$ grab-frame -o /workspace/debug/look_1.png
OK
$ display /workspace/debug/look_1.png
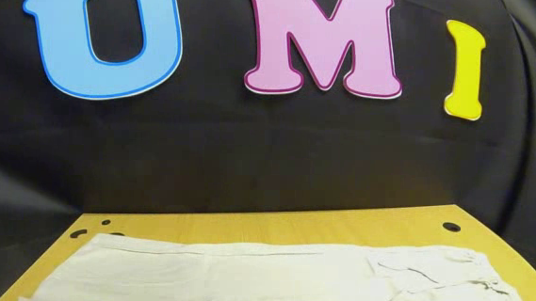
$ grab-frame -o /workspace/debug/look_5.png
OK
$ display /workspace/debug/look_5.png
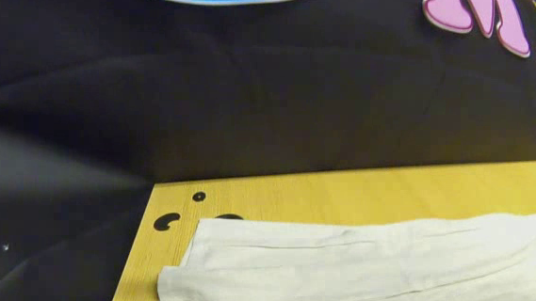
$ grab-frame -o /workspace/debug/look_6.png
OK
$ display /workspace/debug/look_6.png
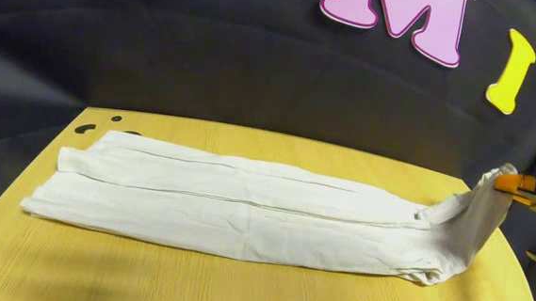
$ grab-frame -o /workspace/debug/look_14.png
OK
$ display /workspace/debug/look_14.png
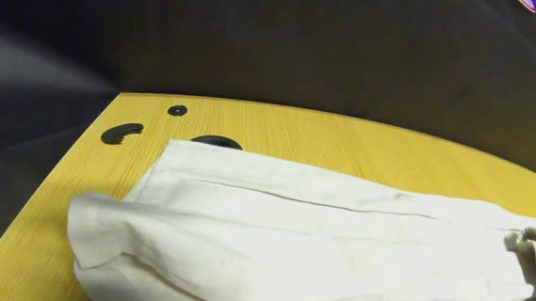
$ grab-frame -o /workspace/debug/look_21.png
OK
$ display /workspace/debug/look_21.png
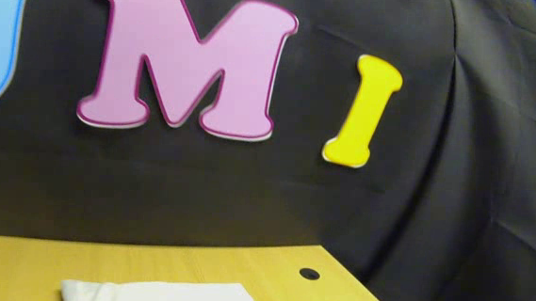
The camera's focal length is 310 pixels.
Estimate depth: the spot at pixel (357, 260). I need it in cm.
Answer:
91.3 cm.
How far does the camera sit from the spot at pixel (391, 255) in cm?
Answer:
84.6 cm.
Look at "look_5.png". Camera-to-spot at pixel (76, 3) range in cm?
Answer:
26.6 cm.
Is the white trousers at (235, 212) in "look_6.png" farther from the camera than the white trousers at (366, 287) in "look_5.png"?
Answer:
Yes.
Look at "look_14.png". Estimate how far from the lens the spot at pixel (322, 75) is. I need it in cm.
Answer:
34.4 cm.
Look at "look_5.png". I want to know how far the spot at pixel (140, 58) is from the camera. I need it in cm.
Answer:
33.8 cm.
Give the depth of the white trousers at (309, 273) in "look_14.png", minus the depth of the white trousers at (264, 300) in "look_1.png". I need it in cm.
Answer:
-24.9 cm.
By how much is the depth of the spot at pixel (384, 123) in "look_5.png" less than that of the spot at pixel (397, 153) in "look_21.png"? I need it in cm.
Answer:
29.0 cm.
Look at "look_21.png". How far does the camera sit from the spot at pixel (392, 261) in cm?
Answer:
83.1 cm.
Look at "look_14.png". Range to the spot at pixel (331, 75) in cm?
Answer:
34.4 cm.
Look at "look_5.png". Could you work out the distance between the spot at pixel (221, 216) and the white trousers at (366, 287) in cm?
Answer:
25.2 cm.
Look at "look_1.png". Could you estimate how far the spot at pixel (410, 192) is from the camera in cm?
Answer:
71.8 cm.
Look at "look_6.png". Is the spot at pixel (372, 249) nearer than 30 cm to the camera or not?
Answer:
No.
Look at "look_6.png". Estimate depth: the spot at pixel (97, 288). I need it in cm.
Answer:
24.5 cm.
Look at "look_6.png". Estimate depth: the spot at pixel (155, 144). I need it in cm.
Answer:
52.2 cm.
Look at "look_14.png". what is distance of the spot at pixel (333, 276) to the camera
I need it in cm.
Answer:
17.5 cm.
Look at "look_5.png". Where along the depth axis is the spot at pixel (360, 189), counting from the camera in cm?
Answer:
53.1 cm.
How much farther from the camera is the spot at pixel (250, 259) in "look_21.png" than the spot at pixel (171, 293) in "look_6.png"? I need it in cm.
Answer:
37.3 cm.
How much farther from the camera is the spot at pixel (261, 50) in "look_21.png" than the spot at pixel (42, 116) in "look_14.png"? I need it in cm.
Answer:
20.3 cm.
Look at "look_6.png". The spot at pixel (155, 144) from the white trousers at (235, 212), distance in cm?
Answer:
21.8 cm.
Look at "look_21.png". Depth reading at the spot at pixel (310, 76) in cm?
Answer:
57.3 cm.
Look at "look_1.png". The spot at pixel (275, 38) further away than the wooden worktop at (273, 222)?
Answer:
No.
